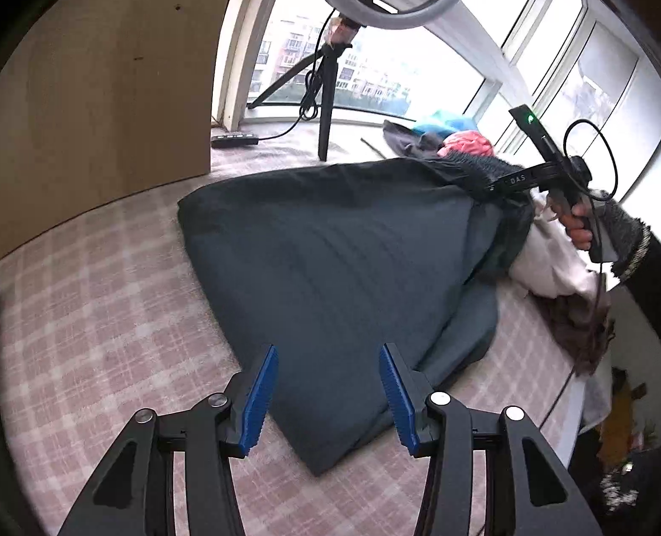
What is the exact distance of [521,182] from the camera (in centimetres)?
25.6

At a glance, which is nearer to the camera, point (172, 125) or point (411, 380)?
point (411, 380)

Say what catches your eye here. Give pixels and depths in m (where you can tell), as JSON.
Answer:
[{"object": "pink checked bed cover", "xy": [99, 312]}, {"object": "black tripod", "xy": [324, 99]}, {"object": "power strip", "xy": [233, 140], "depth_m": 0.320}, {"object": "wooden panel", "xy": [99, 99]}]

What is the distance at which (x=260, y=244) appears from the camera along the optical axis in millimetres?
220

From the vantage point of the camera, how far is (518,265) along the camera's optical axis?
1.089ft

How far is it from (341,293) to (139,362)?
170 millimetres

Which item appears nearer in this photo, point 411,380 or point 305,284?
point 411,380

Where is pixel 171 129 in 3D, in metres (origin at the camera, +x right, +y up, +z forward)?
(-0.166, 0.147, 0.207)

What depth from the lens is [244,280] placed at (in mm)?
195

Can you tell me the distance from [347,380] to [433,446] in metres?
0.12

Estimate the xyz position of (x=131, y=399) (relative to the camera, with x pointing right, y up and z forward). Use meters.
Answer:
(-0.135, -0.087, 0.120)

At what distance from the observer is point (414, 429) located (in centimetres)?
6.3

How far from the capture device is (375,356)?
193 millimetres

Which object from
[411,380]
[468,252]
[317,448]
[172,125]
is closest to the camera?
[411,380]

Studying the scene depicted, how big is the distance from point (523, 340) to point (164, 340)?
0.44m

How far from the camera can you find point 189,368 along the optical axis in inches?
6.00

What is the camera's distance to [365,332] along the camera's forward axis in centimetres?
20.3

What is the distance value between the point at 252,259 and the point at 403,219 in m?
0.18
